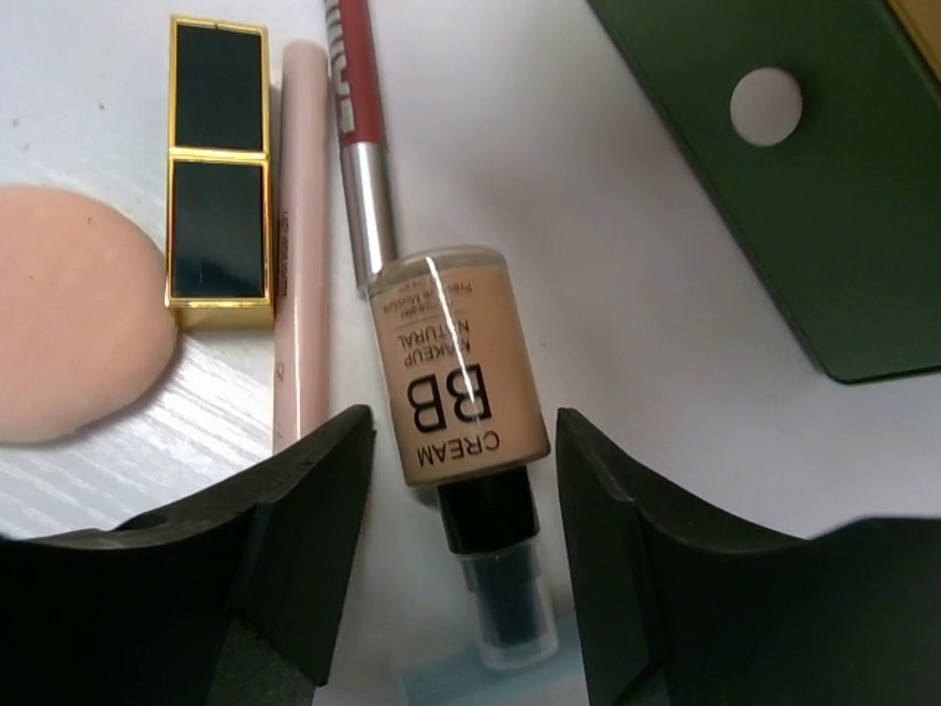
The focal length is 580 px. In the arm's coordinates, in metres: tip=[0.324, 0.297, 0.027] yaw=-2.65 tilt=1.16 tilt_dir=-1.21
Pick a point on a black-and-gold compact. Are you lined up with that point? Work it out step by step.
Black-and-gold compact: pixel (221, 239)
Spot straight below the gripper: (460, 422)
Gap right in the image ≈ -0.060 m
Gap up in the image ≈ 0.038 m
Image right, in the arm's axes = (cos(yaw), sin(yaw)) = (cos(-2.65), sin(-2.65)) = (-0.882, -0.472)
Image up, in the arm's axes = (-sin(yaw), cos(yaw)) = (0.472, -0.882)
Move = gap right × image right + gap up × image up = -0.060 × (-0.882, -0.472) + 0.038 × (0.472, -0.882) = (0.071, -0.005) m
Goal = tip + move = (0.324, 0.297) + (0.071, -0.005) = (0.395, 0.292) m
Length of the move = √(0.071² + (-0.005)²) = 0.071 m
Lined up (within 0.02 m)? 0.071 ≥ 0.02, so no
